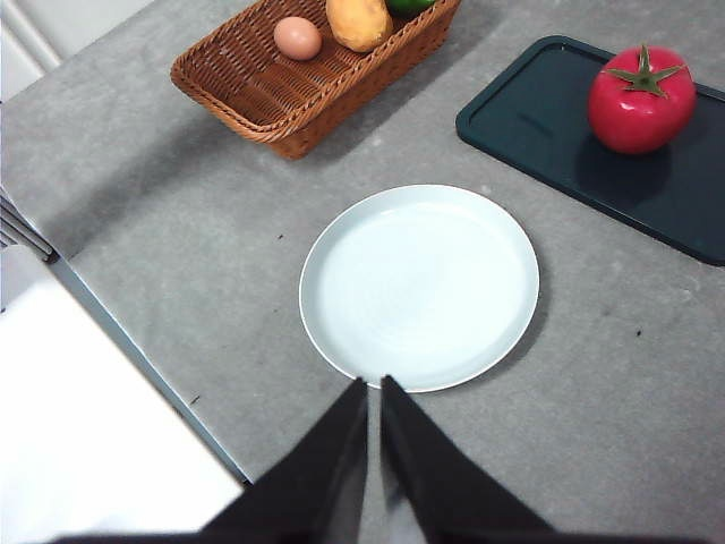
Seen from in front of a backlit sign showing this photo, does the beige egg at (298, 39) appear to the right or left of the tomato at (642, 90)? Left.
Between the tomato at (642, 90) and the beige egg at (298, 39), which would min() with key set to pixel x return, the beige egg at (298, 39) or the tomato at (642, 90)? The beige egg.
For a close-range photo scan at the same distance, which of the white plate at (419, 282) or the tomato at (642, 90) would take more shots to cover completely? The white plate.
